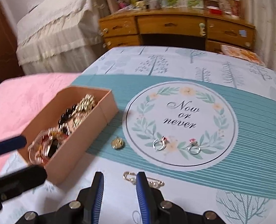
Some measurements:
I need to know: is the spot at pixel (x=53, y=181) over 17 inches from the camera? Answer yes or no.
No

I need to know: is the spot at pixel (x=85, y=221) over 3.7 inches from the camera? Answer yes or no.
No

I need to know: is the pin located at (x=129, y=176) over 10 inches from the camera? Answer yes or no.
No

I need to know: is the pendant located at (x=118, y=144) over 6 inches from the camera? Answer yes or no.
Yes

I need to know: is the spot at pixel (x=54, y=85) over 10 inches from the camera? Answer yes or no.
Yes

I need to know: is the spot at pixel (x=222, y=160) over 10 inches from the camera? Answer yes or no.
No

